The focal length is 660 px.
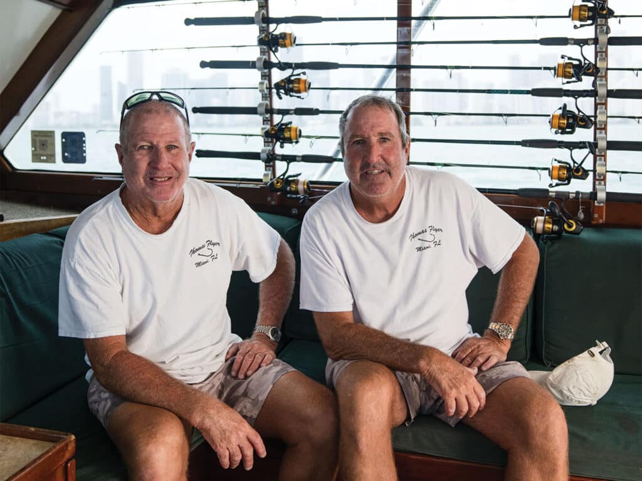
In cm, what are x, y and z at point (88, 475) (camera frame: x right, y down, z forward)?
(-61, 62, 173)

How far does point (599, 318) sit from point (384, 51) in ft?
5.12

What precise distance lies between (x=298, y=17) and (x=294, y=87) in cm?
32

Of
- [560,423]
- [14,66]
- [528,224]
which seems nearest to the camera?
[560,423]

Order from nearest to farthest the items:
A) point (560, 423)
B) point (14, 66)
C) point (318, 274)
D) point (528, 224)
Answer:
point (560, 423), point (318, 274), point (528, 224), point (14, 66)

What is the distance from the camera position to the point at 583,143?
2.76m

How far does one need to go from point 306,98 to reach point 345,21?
0.45 metres

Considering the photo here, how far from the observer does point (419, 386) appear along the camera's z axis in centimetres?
205

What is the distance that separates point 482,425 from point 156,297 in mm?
1050

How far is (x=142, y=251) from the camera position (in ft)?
6.55

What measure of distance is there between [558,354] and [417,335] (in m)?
0.75

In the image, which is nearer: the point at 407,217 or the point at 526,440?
the point at 526,440

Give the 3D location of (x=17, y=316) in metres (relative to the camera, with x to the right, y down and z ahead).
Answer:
(-1.02, 0.26, 2.21)

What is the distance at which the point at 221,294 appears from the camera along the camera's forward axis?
216cm

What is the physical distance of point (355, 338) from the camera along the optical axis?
6.70 ft

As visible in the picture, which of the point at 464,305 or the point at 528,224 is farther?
the point at 528,224

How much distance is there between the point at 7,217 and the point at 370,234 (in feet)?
6.28

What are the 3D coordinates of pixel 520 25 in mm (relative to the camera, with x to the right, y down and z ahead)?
(907, -982, 2988)

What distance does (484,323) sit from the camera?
258 cm

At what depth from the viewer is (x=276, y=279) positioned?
232 cm

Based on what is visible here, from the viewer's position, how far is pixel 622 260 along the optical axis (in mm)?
2521

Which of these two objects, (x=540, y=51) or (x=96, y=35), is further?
(x=96, y=35)

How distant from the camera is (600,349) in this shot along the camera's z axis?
2178 millimetres
